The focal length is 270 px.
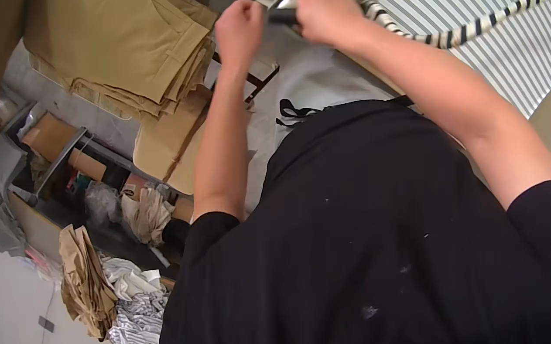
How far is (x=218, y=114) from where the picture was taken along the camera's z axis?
0.426 m

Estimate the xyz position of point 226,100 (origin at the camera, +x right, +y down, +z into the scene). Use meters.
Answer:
(-0.082, -0.113, 0.422)

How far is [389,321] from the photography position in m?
0.159

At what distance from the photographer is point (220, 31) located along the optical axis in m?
0.417

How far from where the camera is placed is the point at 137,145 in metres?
0.844

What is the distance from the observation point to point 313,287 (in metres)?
0.185

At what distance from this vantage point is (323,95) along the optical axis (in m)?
0.486

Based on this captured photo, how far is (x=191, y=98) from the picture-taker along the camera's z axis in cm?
71.4

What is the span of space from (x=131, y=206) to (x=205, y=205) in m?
1.397

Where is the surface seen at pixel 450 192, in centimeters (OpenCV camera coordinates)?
(16.9, 2.1, 22.4)

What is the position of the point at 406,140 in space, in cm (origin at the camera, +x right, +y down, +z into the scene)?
(15.6, -3.9, 29.5)

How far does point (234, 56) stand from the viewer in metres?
0.408

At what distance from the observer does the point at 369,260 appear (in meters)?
0.187
